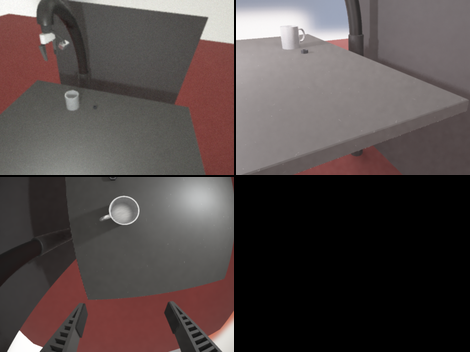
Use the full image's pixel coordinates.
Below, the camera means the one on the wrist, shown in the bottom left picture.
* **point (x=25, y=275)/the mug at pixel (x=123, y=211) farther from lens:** point (x=25, y=275)
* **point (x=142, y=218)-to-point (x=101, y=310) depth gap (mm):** 1281
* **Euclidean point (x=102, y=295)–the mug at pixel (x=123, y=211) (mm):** 379
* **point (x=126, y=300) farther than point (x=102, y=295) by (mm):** 1045
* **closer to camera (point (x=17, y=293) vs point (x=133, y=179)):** point (x=133, y=179)
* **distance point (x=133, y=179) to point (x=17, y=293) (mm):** 705
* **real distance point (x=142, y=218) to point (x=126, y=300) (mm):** 1378
